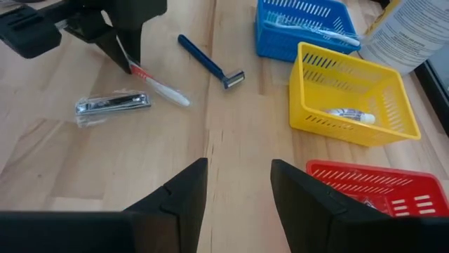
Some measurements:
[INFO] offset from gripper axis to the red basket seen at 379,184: Right by 16.4cm and down by 9.1cm
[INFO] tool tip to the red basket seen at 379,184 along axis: 11.8cm
